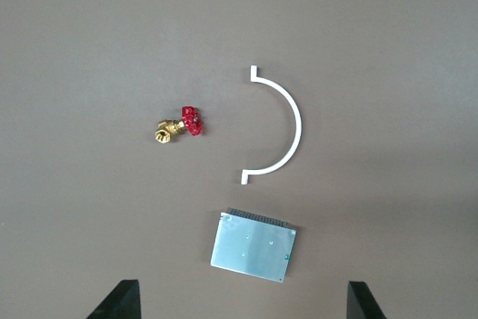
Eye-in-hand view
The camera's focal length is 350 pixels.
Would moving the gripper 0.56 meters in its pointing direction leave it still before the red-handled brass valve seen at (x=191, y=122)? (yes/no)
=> no
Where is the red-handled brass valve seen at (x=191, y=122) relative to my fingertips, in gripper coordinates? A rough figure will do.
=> left 11 centimeters, up 10 centimeters, forward 41 centimeters
